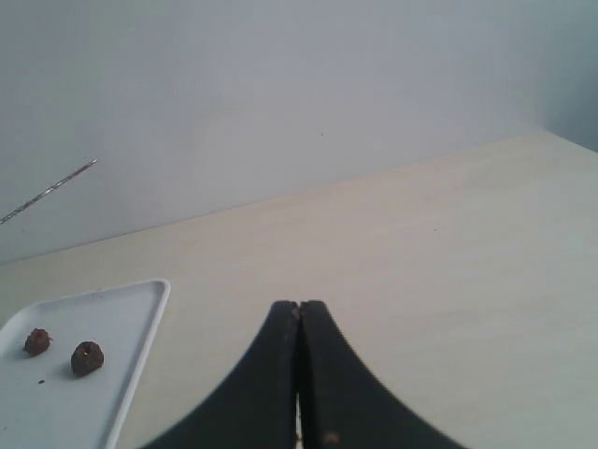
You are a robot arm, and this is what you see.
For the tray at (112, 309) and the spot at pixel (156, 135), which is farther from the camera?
The spot at pixel (156, 135)

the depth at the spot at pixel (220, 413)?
6.9 cm

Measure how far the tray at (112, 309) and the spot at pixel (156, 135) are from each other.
24.7 cm

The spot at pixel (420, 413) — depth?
32.0 cm

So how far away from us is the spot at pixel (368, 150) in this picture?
68.0 cm

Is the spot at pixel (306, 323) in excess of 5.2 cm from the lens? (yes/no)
Yes

